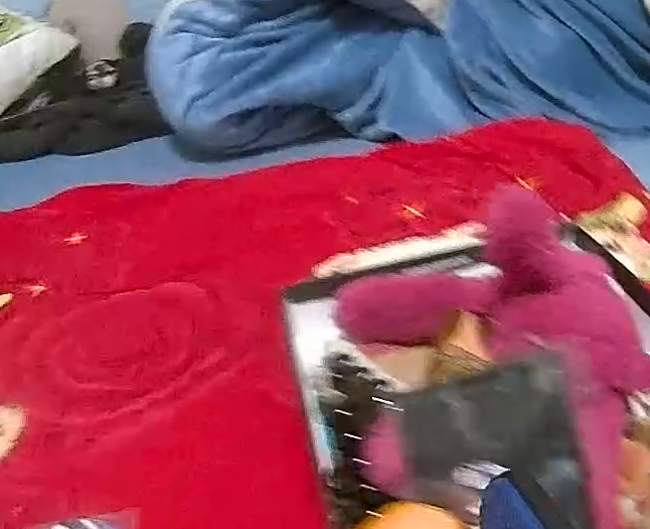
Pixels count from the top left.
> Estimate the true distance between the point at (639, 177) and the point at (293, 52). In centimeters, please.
44.4 cm.
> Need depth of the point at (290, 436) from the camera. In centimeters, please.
32.8 cm.
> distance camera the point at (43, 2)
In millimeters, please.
1144 mm.
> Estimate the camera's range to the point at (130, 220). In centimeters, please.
60.6 cm.
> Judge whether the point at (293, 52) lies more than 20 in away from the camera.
Yes.
